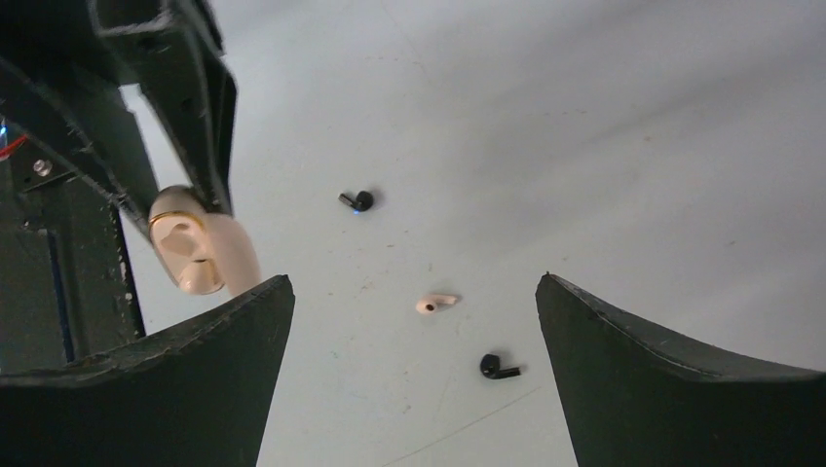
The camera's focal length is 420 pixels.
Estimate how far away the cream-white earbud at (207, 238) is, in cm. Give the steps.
Real size ≈ 3.4 cm
Edge pixels: (164, 265), (235, 222)
Size in pixels = √((235 − 164)² + (265 − 222)²) = 83 px
Distance from the camera = focal length × real size ÷ size in pixels = 420 × 3.4 ÷ 83 = 17.2 cm
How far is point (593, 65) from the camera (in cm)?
37.2
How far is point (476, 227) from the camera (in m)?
0.346
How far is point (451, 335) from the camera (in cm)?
32.6
